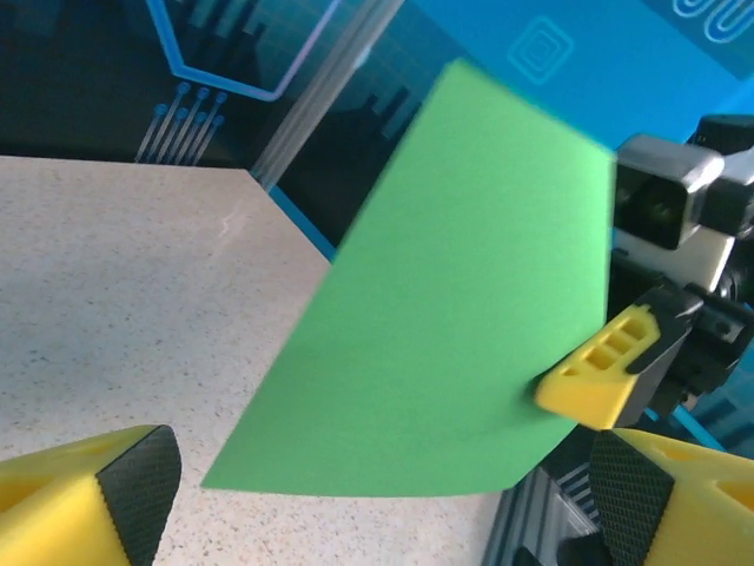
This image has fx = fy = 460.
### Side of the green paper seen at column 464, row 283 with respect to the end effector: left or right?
Right

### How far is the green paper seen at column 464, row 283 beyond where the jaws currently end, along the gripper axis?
6.1cm

